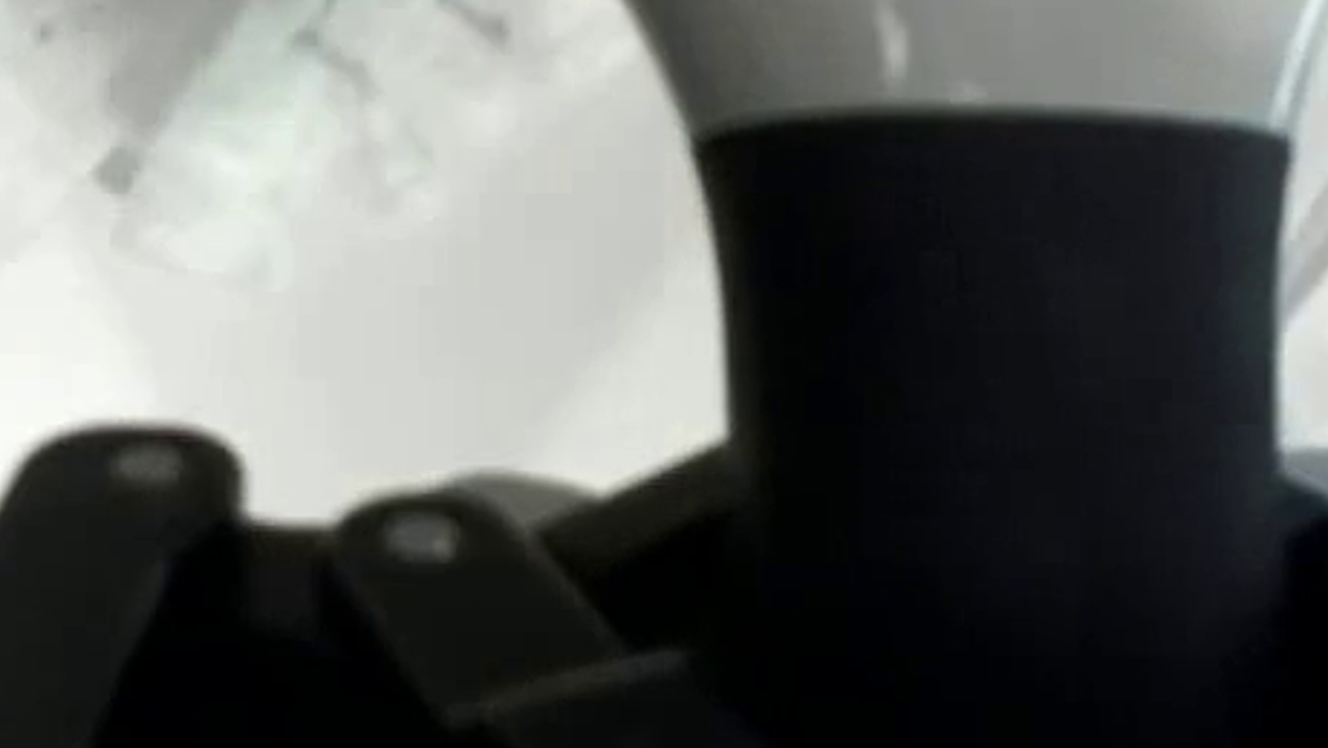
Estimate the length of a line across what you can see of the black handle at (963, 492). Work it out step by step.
True size ~ 3.3 cm
Edge pixels: (753, 497), (1287, 485)
Apparent size = sqrt((1287 - 753)**2 + (497 - 485)**2) = 534 px
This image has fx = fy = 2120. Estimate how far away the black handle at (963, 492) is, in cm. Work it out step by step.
Depth = focal length * true size / apparent size = 2120 * 3.3 / 534 = 13.1 cm
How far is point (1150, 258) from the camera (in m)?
0.125
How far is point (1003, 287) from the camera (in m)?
0.124
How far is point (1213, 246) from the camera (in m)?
0.127
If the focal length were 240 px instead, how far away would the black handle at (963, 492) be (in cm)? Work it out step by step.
Depth = focal length * true size / apparent size = 240 * 3.3 / 534 = 1.5 cm
